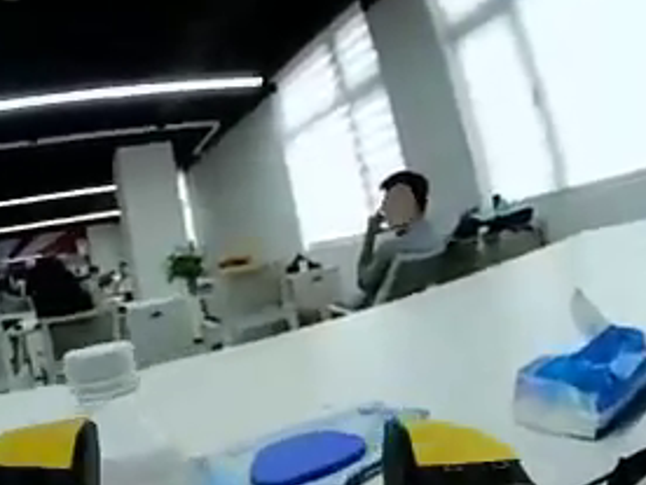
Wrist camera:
**Question:** Find a bottle and give the pixel.
**Answer:** (129, 479)

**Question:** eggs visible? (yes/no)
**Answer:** No.

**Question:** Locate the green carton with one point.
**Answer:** Not visible.

